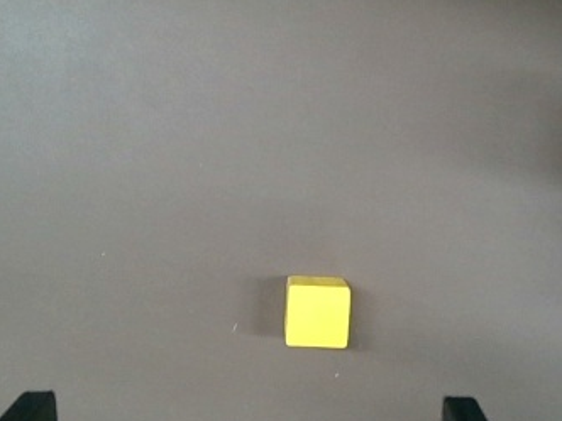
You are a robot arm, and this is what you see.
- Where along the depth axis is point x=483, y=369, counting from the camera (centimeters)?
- 58.0 cm
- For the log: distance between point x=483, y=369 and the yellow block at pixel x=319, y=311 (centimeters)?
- 16.7 cm
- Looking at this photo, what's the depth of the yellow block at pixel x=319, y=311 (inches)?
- 20.8 in
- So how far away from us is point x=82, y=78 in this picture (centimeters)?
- 56.9 cm
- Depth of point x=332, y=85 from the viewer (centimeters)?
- 56.7 cm
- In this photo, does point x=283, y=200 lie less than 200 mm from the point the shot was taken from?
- No
